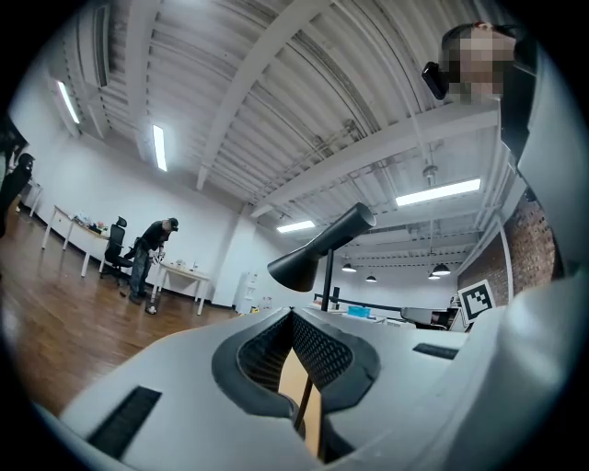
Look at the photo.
Point to a black desk lamp, then give the depth in cm. It may not be in the frame, in which case answer 'missing'. 322,253, 27 cm
How far does the surface at 257,210 lie from the point of view of this shot? The depth is 345 cm.
The surface at 224,126 vs the surface at 206,320, which is nearer the lens? Looks like the surface at 224,126.
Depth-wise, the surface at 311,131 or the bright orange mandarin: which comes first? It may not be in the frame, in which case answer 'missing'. missing
